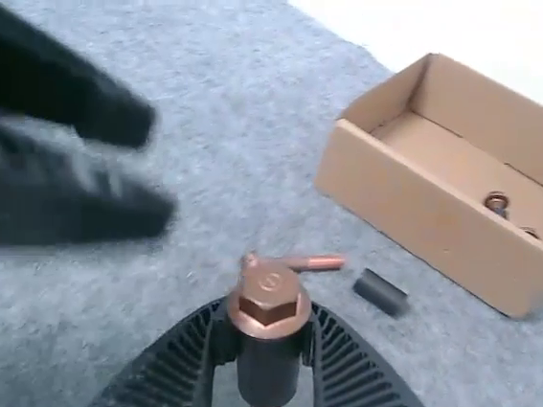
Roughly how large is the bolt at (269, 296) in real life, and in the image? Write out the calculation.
True span ≈ 1.8 cm
Edge pixels: (265, 325), (274, 262)
Apparent span = √((274 - 265)² + (325 - 262)²) = 64 px
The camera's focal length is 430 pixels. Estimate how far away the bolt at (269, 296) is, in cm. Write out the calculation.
Distance = focal length · true span / apparent span = 430 · 1.8 / 64 = 12.1 cm
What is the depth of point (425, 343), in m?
0.29
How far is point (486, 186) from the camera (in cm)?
40.9
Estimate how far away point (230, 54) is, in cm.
45.7
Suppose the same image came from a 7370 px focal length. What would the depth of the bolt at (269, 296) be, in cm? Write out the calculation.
Distance = focal length · true span / apparent span = 7370 · 1.8 / 64 = 207.3 cm
